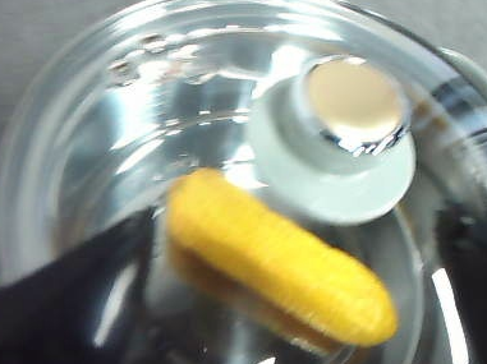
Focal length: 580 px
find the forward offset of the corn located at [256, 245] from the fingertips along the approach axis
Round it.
Around 13 centimeters to go.
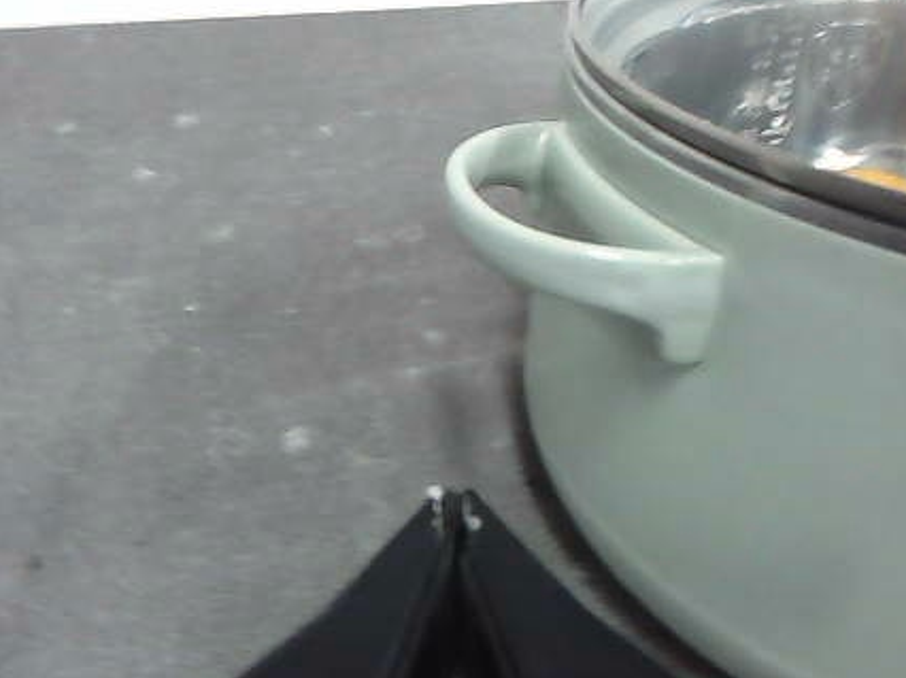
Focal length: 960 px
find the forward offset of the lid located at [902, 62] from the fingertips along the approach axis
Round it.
Around 22 centimeters to go.
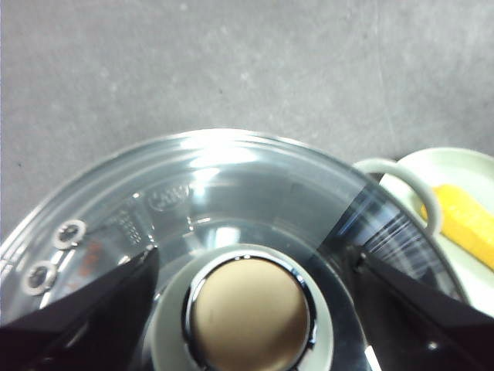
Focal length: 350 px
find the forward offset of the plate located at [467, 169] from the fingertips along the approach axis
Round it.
Around 25 centimeters to go.
